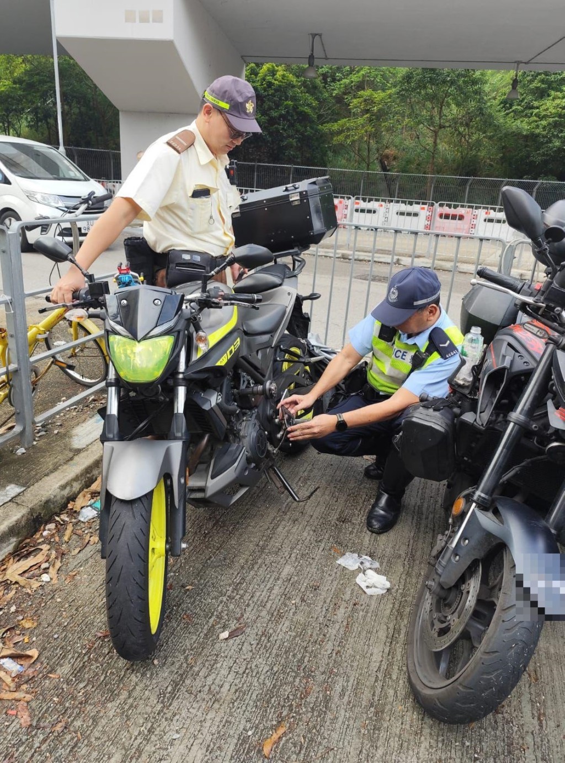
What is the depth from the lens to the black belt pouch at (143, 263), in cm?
285.4
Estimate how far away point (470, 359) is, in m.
2.420
